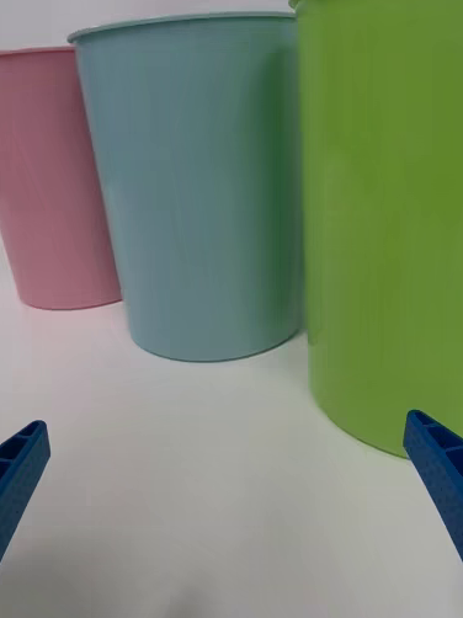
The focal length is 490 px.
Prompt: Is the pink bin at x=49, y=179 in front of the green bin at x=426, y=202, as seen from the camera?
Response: no

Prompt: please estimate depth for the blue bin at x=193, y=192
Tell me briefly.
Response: The depth of the blue bin at x=193, y=192 is 30.3 centimeters.

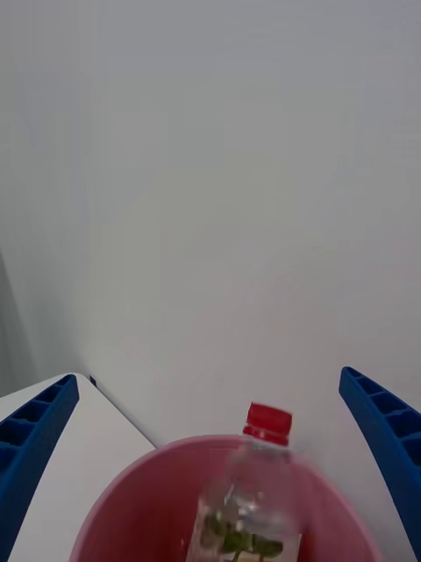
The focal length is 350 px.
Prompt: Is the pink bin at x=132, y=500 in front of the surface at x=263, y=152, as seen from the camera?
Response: yes

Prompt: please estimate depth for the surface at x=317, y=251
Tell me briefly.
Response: The depth of the surface at x=317, y=251 is 27.8 centimeters.

